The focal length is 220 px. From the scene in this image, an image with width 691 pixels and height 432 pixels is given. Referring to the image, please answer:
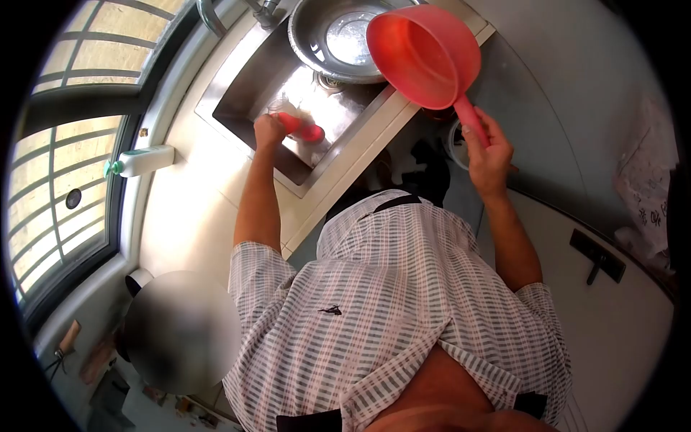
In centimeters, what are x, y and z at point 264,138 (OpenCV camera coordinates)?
(-19.6, -18.9, 46.4)

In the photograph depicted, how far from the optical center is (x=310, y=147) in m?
0.722

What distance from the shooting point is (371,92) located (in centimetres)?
67.4

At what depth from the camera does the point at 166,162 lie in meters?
0.543

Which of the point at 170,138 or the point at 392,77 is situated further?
the point at 170,138

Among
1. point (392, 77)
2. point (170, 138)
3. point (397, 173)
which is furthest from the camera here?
point (397, 173)

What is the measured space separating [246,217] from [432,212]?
328mm

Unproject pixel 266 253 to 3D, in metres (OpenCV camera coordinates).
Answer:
(-0.128, 0.053, 0.331)

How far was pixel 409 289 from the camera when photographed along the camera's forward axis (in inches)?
8.87

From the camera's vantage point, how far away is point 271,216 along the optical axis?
0.410 m

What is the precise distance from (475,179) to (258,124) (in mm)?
491

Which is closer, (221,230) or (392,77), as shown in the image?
(392,77)

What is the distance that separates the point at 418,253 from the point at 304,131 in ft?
1.906

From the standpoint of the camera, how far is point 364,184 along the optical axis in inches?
48.28

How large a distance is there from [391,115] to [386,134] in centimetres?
5.0

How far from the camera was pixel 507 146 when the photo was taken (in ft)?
0.825

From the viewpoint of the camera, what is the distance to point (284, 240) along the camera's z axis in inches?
24.61

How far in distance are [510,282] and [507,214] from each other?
13.0 centimetres

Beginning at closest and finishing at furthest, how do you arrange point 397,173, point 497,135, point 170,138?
1. point 497,135
2. point 170,138
3. point 397,173

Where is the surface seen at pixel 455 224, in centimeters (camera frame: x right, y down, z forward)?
(19.9, 0.9, 37.5)

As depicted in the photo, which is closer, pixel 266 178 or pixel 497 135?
pixel 497 135

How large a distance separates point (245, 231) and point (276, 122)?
0.281 m

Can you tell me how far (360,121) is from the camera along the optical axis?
0.503m
